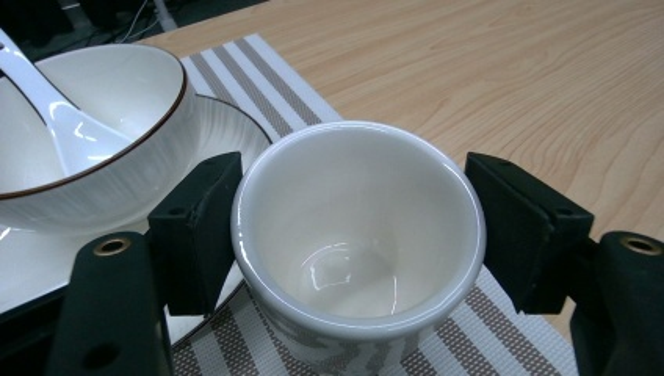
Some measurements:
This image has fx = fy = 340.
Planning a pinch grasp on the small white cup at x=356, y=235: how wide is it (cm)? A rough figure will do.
approx. 6 centimeters
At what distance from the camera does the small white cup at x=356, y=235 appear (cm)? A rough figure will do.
approx. 14 centimeters
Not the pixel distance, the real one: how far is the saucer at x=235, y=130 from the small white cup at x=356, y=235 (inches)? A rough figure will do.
approx. 5 inches
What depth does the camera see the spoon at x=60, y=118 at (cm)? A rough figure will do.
approx. 18 centimeters
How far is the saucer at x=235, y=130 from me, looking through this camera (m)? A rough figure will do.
approx. 0.22 meters
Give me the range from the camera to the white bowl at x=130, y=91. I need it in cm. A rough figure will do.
approx. 20 centimeters
